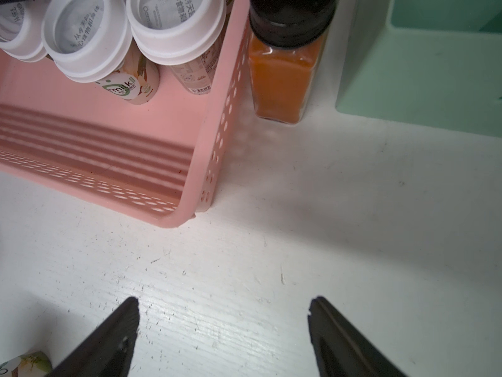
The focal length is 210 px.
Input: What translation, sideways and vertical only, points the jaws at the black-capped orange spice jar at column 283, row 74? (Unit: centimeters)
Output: 3.7 centimeters to the right and 8.7 centimeters up.
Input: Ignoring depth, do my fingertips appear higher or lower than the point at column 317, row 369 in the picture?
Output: Higher.
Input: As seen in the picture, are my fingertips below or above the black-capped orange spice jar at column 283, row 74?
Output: Below.
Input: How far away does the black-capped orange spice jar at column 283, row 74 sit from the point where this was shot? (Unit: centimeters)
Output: ~13.3 centimeters.
